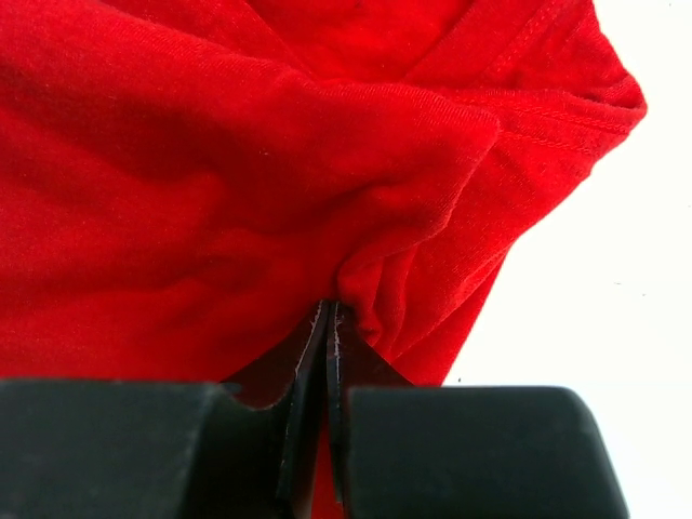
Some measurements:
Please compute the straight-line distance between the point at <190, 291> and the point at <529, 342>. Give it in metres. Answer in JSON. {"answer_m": 0.13}
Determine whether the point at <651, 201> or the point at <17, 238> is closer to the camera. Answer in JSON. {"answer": "point at <17, 238>"}
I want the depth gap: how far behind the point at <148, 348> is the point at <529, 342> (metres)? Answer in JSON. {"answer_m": 0.02}
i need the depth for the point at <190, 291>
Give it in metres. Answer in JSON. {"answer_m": 0.14}
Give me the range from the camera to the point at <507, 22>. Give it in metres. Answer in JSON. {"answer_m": 0.12}
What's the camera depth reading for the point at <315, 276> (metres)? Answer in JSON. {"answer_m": 0.13}
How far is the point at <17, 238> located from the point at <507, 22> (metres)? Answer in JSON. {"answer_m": 0.16}
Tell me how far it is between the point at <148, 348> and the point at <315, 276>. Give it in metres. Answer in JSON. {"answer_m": 0.06}
